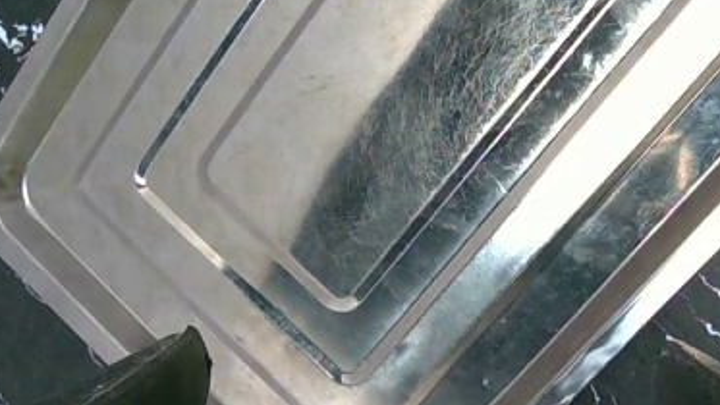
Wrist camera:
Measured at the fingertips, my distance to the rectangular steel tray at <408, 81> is 161 millimetres.
